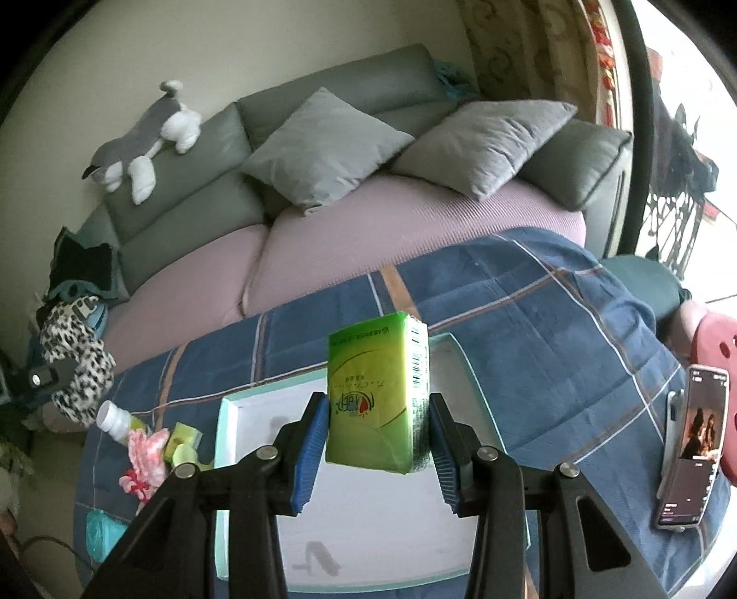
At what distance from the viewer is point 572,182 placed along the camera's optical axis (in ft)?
1.481

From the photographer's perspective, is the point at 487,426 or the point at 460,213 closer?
the point at 487,426

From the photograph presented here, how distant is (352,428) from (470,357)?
224 millimetres

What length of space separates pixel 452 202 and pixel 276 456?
0.597 m

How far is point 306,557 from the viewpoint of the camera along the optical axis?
7.85 inches

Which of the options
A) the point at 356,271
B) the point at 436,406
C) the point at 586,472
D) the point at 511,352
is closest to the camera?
the point at 436,406

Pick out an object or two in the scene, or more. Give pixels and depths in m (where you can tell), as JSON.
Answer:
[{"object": "blue plaid quilt", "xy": [530, 295], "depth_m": 0.323}, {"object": "phone", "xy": [693, 447]}, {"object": "green tissue pack", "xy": [376, 392], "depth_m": 0.109}, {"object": "grey-and-white plush dog", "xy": [143, 138]}]

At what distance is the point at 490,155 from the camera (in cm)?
46.7

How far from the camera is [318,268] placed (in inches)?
20.86

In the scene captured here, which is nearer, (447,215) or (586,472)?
(586,472)

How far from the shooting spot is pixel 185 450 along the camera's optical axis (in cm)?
28.1

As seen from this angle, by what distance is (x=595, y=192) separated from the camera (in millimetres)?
443

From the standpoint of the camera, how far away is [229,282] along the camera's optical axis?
25.29 inches

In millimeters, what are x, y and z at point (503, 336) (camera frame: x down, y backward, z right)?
(13, -302, 149)

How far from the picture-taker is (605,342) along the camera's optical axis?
24.3 cm

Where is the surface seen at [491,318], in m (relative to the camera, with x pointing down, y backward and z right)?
(-0.008, -0.325, 0.144)

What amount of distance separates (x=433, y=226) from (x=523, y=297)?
0.259m

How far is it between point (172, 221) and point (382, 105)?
2.975 feet
